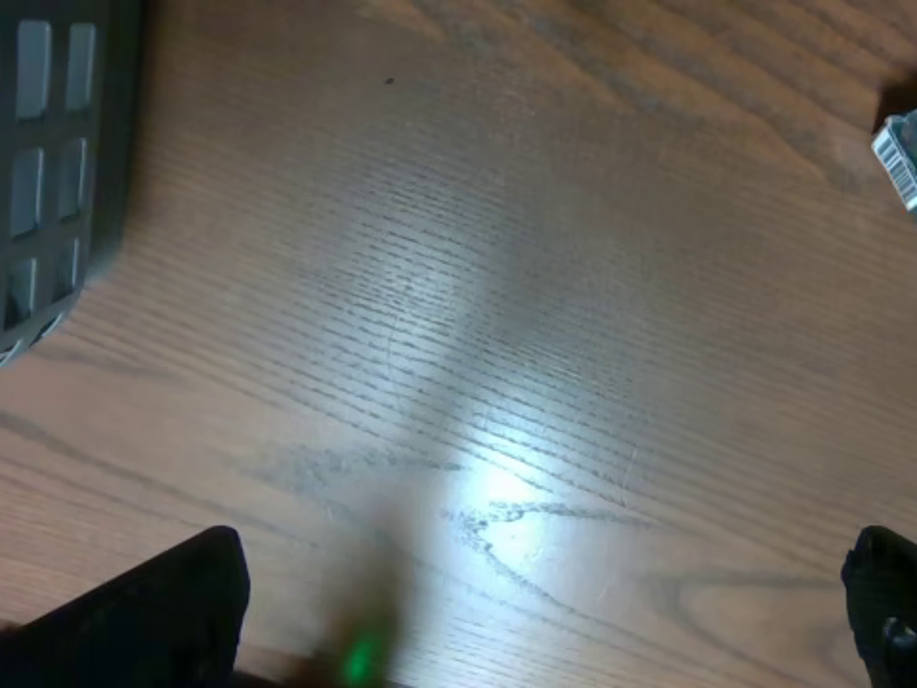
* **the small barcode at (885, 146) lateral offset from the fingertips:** 13 cm right
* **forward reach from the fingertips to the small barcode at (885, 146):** 17 cm
